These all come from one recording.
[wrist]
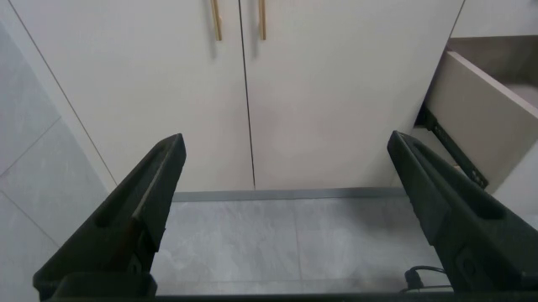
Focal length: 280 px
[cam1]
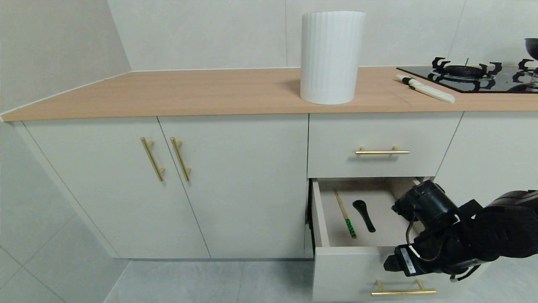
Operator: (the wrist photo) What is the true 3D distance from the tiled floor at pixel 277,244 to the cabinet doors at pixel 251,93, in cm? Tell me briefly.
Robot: Looks like 48.0 centimetres.
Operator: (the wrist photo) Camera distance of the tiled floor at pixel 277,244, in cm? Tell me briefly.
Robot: I'd estimate 84.1 centimetres.
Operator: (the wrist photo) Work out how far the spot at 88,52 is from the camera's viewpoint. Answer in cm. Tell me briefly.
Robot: Somewhere near 52.7 centimetres.
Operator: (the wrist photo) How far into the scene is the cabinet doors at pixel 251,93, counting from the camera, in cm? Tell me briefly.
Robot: The depth is 61.2 centimetres.
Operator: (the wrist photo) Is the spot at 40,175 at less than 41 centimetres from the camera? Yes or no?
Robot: no
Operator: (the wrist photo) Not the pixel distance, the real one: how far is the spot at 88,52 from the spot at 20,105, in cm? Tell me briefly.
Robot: About 16.3 centimetres, straight-line.
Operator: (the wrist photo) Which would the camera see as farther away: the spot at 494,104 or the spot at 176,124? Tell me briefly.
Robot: The spot at 176,124 is farther.
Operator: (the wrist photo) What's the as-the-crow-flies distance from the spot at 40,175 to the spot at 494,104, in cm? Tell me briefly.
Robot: About 88.5 centimetres.
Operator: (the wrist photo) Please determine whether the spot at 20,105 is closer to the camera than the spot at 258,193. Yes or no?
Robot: yes
